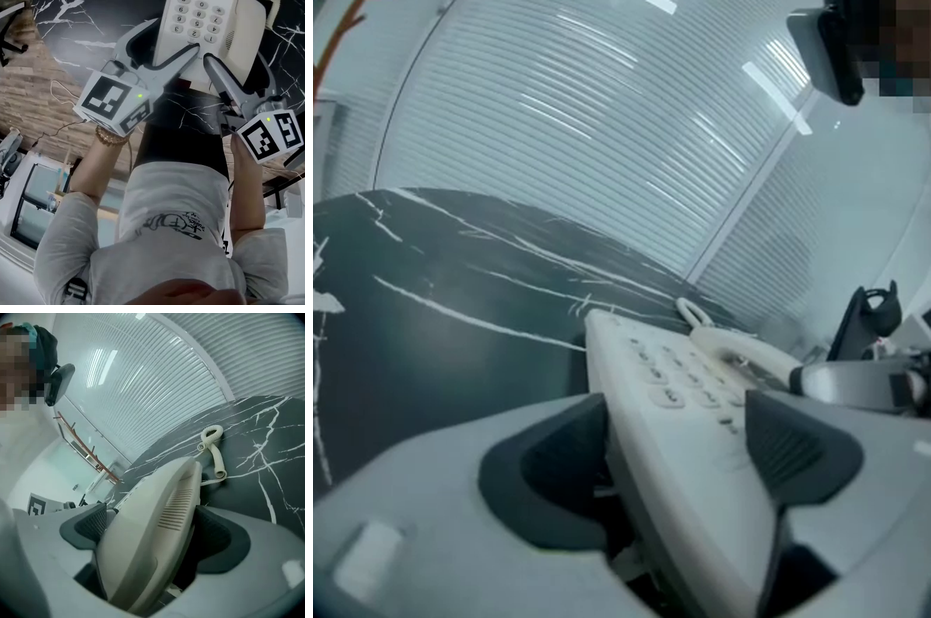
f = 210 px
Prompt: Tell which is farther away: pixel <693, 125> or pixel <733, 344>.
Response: Pixel <693, 125>

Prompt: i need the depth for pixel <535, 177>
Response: About 0.461 metres

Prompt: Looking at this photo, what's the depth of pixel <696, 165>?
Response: About 0.470 metres

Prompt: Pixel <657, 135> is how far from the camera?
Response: About 0.433 metres

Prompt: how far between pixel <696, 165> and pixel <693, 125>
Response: About 0.111 metres

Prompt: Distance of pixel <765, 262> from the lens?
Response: About 0.606 metres

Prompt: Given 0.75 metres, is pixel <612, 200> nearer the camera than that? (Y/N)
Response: Y

